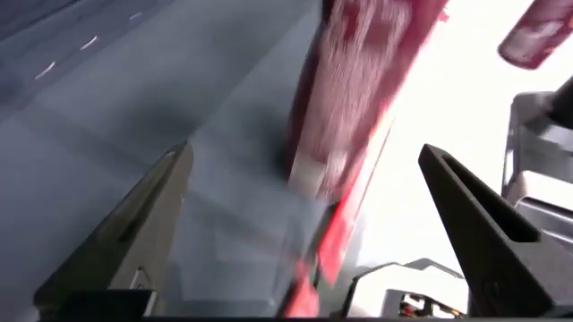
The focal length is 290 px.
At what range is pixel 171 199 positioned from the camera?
3.99 inches

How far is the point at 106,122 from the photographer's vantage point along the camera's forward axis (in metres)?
0.273

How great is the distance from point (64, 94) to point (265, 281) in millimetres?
261

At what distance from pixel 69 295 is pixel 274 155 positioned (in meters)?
0.214

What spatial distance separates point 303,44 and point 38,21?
26.3cm

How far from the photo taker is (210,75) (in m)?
0.317

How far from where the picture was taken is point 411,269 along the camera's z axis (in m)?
0.969

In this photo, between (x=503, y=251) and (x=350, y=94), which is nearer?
(x=503, y=251)

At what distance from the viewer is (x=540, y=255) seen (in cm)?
7.6

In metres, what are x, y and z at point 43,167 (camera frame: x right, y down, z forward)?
(-0.200, 0.001, 0.243)

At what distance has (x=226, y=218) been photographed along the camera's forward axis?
23.4cm

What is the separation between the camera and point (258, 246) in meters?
0.224

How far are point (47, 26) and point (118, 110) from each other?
0.321 ft

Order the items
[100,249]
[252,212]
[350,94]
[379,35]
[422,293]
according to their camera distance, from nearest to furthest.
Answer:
[100,249] → [379,35] → [350,94] → [252,212] → [422,293]

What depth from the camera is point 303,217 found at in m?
0.238

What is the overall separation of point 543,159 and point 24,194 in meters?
0.648

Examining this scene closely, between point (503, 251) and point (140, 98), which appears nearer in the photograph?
point (503, 251)

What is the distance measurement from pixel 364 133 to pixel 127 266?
0.504 ft

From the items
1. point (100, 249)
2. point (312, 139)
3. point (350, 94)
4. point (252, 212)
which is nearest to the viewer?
point (100, 249)

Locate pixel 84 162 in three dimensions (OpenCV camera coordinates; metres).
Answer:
(-0.170, -0.004, 0.249)

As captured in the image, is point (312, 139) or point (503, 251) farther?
point (312, 139)

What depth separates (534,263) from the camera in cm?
7.4

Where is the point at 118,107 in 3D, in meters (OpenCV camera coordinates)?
(-0.160, -0.057, 0.282)
